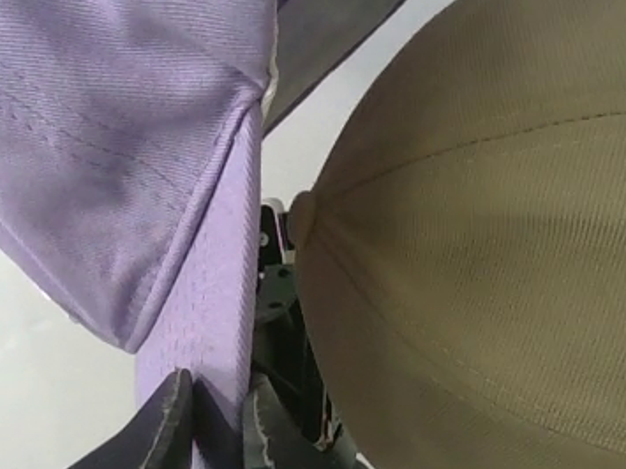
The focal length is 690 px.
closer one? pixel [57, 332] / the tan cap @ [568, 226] For pixel [57, 332] versus the tan cap @ [568, 226], closer to the camera is the tan cap @ [568, 226].
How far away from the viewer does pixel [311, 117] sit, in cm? The distance from the camera to pixel [311, 117] is 75.9 centimeters.
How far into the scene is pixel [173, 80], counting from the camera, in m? The distance between the lens and pixel [173, 80] is 0.127 meters.
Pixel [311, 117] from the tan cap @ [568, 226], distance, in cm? Pixel [311, 117] and the tan cap @ [568, 226] are 62.2 centimeters apart.
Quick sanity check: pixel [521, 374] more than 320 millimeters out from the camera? No
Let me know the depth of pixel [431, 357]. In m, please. Seen from the camera, pixel [431, 357] lies at a depth of 0.165 meters.
